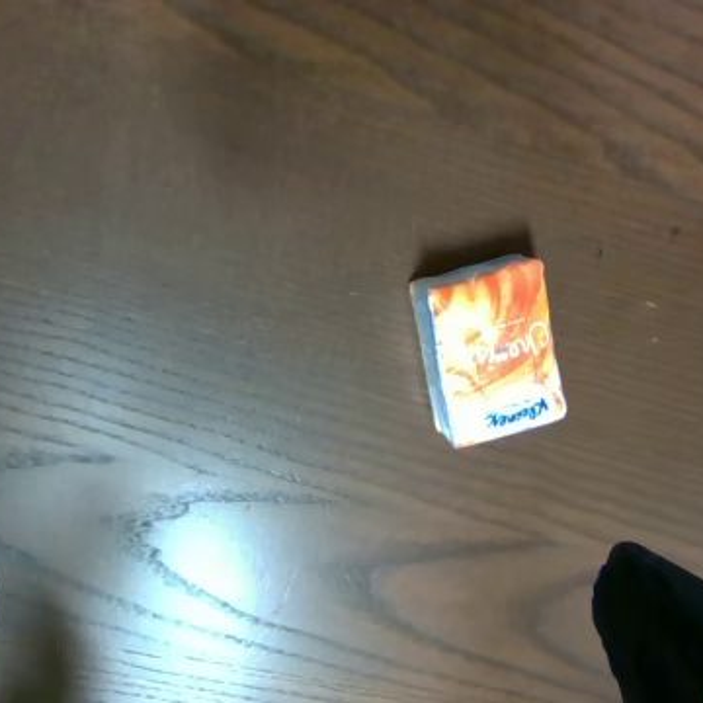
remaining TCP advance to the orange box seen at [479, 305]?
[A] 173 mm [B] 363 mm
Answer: A
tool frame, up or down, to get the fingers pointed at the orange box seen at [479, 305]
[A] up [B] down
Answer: B
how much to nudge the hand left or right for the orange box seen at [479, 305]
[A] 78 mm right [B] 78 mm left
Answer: A
